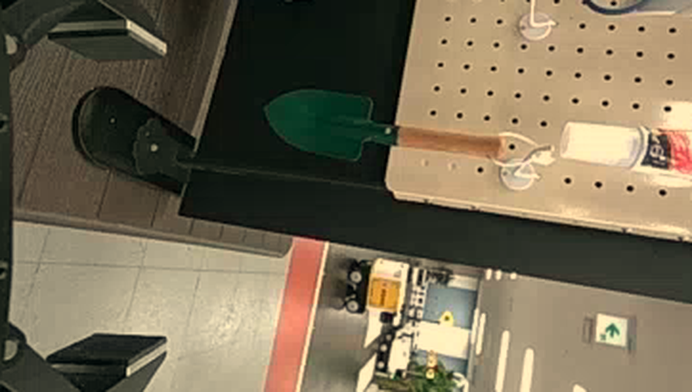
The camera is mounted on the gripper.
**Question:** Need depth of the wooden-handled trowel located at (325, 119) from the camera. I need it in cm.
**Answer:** The depth is 39.3 cm.

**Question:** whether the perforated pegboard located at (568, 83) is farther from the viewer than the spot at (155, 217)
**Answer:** No

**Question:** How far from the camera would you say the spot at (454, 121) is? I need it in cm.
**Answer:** Maybe 46.0 cm.

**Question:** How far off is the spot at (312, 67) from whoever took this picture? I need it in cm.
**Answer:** Roughly 55.1 cm.

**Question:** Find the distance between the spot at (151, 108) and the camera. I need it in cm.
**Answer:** Roughly 50.6 cm.

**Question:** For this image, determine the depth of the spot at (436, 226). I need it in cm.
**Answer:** The spot at (436, 226) sits about 46.9 cm away.

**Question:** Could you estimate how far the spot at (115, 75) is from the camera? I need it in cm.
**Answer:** Roughly 45.4 cm.

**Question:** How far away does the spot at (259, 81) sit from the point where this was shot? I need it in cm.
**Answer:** It's about 56.7 cm away.

